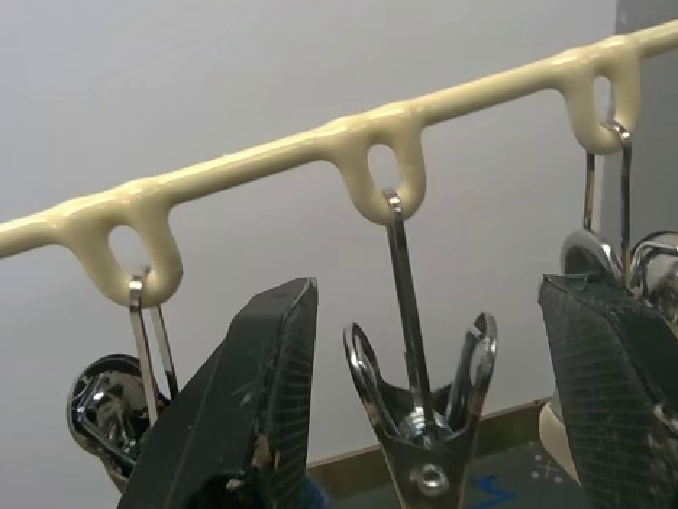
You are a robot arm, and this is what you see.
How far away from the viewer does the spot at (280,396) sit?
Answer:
7.1 centimetres
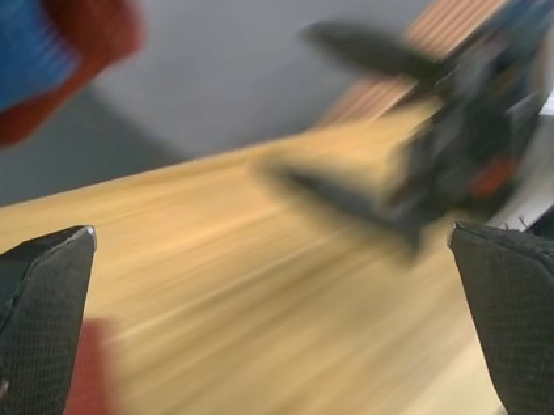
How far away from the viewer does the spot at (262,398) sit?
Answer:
30.0 centimetres
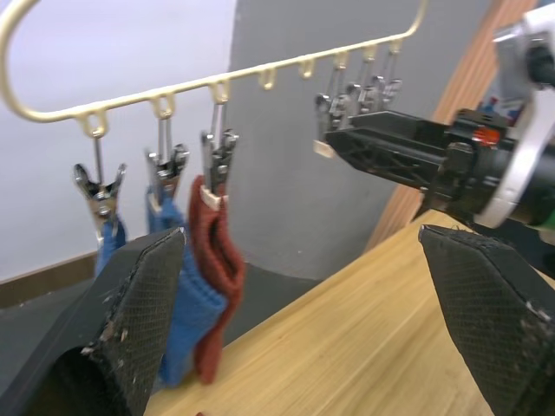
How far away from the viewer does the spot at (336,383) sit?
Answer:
30.7 centimetres
